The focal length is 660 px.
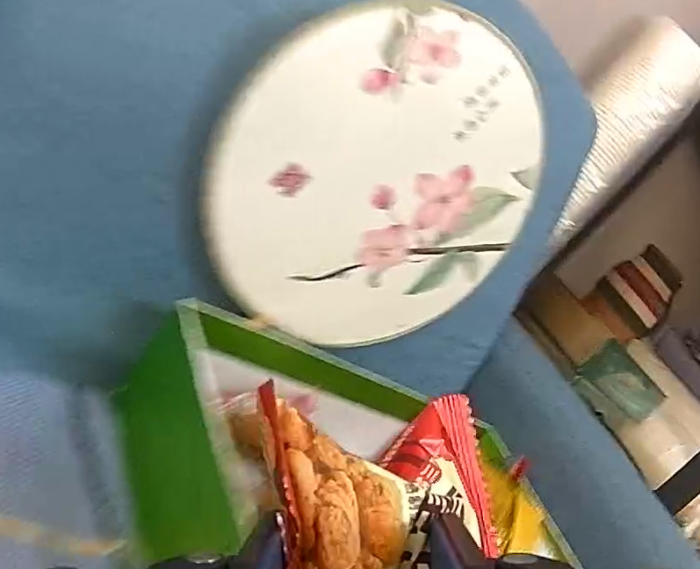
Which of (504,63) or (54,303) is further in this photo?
(504,63)

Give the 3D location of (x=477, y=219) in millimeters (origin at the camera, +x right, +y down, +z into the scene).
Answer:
(77, -40, 391)

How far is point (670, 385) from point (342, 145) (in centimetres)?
66.4

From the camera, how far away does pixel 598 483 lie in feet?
1.394

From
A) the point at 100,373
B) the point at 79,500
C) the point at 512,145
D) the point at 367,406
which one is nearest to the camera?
the point at 79,500

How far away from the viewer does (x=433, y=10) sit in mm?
304

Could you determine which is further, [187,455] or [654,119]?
[654,119]

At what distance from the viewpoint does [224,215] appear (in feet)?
1.037

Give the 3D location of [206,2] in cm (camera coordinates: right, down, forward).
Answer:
(-6.7, -13.5, 28.3)

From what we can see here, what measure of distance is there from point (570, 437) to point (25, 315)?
374 millimetres

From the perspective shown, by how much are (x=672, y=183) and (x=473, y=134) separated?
0.456 m

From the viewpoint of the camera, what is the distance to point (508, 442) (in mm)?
476

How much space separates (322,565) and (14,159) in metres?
0.222

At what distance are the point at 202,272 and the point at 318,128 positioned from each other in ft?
0.312

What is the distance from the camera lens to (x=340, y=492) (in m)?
0.147

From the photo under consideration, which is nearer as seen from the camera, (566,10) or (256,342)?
(256,342)

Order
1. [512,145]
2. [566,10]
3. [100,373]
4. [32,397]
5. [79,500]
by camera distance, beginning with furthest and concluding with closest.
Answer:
[566,10]
[512,145]
[100,373]
[32,397]
[79,500]

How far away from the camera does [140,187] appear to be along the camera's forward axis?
0.300 metres

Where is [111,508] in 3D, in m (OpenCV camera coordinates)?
(-0.106, 0.096, 0.262)

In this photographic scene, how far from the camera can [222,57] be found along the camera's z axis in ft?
0.976

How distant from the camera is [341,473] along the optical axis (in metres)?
0.152

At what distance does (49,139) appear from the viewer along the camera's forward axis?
26.4 cm

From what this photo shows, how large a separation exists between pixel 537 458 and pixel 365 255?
21.4cm
